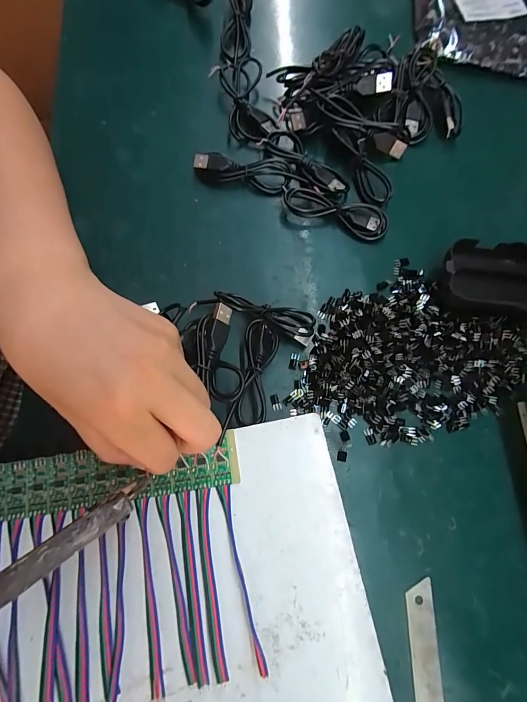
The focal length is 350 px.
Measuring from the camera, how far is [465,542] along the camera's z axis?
237mm

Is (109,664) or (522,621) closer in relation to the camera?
(109,664)

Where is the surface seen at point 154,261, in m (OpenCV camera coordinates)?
(-0.090, -0.072, 0.287)

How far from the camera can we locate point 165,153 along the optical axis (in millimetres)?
321

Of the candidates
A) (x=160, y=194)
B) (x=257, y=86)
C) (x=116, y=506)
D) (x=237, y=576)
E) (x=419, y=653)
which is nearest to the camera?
(x=116, y=506)

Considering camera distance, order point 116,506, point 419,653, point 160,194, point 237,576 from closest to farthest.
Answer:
point 116,506 → point 237,576 → point 419,653 → point 160,194

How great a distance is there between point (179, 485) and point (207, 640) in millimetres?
82

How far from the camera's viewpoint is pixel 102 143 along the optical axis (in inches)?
12.40

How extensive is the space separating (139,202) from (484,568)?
38.4 cm

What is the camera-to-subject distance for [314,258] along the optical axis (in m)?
0.297

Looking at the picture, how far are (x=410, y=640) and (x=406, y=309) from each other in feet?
0.747

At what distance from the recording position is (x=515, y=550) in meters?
0.238

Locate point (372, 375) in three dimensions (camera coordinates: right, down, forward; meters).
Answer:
(0.081, 0.019, 0.257)

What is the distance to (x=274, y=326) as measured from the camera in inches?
10.44

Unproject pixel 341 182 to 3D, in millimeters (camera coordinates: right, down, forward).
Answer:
(67, -144, 310)

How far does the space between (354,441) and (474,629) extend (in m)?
0.140

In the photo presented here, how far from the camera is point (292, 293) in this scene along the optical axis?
0.283 metres

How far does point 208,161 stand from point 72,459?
0.840 feet

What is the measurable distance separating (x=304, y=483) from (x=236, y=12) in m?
0.424

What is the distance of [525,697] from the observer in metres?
0.210

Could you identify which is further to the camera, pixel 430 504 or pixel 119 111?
pixel 119 111

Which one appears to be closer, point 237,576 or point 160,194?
point 237,576

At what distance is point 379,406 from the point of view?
25.6 centimetres
